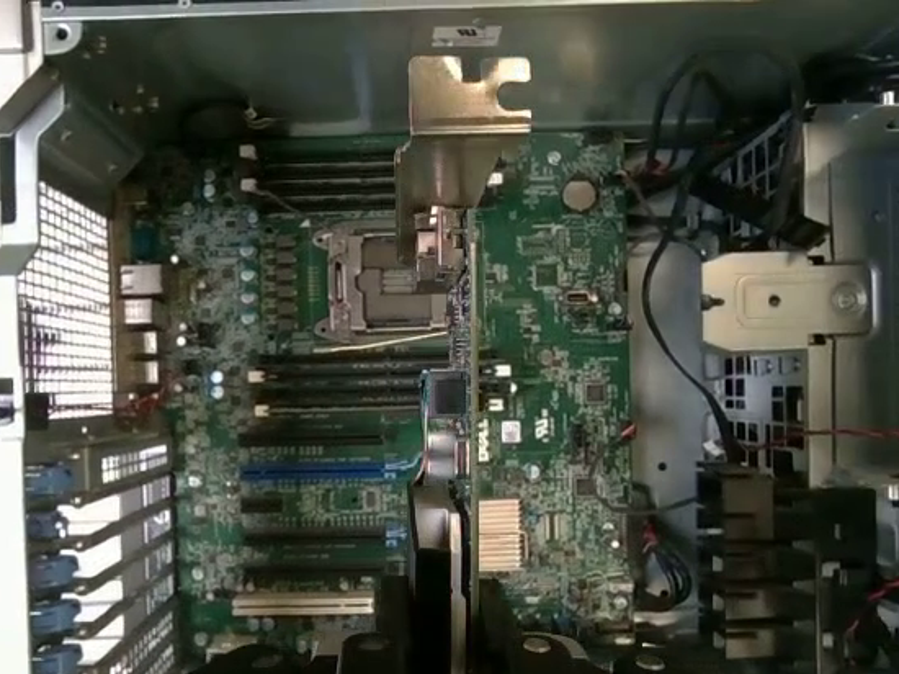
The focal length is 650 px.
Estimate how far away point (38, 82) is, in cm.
25.8
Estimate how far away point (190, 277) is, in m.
0.400
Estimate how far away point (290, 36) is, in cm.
27.9
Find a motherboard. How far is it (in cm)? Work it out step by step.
Position in the image: (301, 339)
Opposite edges: (164, 402), (628, 379)
Span in pixels = sqrt((628 - 164)^2 + (402 - 379)^2) = 465 px
Physical span ≈ 28.8 cm
Depth = focal length * physical span / span in pixels = 650 * 28.8 / 465 = 40.3 cm
